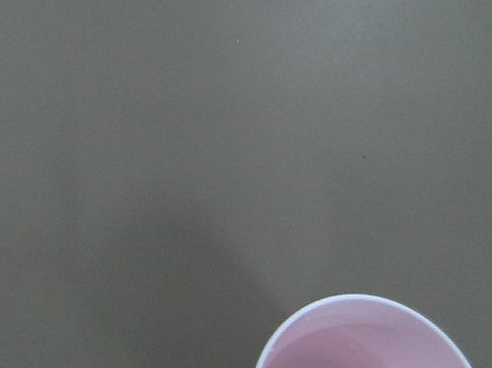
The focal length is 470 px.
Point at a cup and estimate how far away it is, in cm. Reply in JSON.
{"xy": [346, 345], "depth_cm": 21.2}
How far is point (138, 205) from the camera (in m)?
0.252
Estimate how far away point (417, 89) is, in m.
0.294
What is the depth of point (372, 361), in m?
0.209
